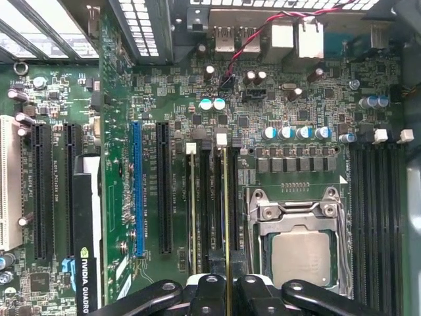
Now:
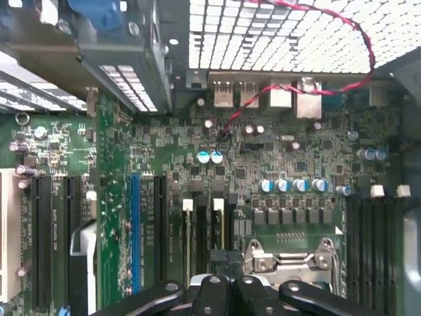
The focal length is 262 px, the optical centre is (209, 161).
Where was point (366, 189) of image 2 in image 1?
[370, 133]
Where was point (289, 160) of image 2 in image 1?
[292, 109]
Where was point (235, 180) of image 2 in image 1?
[238, 129]
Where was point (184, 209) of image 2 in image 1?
[188, 152]
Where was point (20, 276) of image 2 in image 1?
[21, 226]
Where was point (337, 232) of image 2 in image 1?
[341, 181]
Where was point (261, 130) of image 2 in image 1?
[263, 75]
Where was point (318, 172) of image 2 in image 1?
[321, 121]
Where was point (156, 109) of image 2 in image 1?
[157, 53]
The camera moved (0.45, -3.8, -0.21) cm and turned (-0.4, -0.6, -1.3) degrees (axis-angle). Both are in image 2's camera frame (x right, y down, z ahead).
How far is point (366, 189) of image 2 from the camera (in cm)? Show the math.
In image 1: (370, 133)
Lens distortion: small
Without the rotation = (370, 133) rotated by (0.4, 0.6, 1.3) degrees = (375, 135)
Shift in y = 135 − 189 = -54 px
Pixels from centre = 135 − 161 = -26 px
Depth = (focal length × move down − pixels from centre × move ahead) / shift = (262 × (-3.8) − (-26) × (-0.21)) / (-54) = (-995.6 − 5.46) / (-54) = -1001.06 / (-54) = 18.5 cm
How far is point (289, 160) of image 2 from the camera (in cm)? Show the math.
In image 1: (292, 109)
Lens distortion: small
Without the rotation = (292, 109) rotated by (0.4, 0.6, 1.3) degrees = (296, 109)
Shift in y = 109 − 160 = -51 px
Pixels from centre = 109 − 161 = -52 px
Depth = (focal length × move down − pixels from centre × move ahead) / shift = (262 × (-3.8) − (-52) × (-0.21)) / (-51) = (-995.6 − 10.92) / (-51) = -1006.52 / (-51) = 19.7 cm
